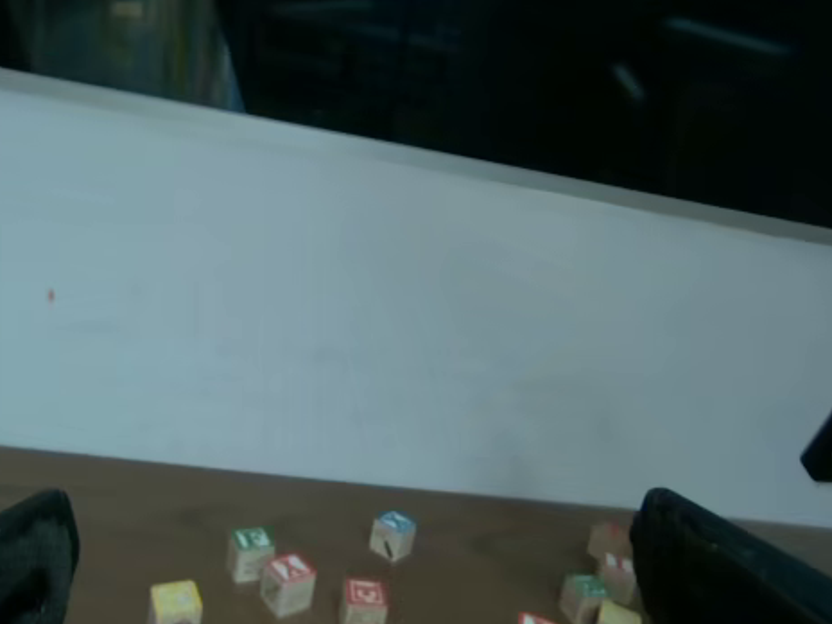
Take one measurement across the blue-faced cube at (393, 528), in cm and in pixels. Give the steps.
True span ~ 4.2 cm
Opposite edges: (386, 558), (398, 513)
Apparent span = sqrt((398 - 386)**2 + (558 - 513)**2) = 47 px
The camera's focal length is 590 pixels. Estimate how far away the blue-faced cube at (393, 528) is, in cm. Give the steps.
Depth = focal length * true span / apparent span = 590 * 4.2 / 47 = 52.7 cm
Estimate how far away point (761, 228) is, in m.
0.682
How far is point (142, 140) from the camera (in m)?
0.569
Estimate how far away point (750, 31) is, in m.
0.650
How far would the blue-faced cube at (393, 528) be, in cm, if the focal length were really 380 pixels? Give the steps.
Depth = focal length * true span / apparent span = 380 * 4.2 / 47 = 34.0 cm
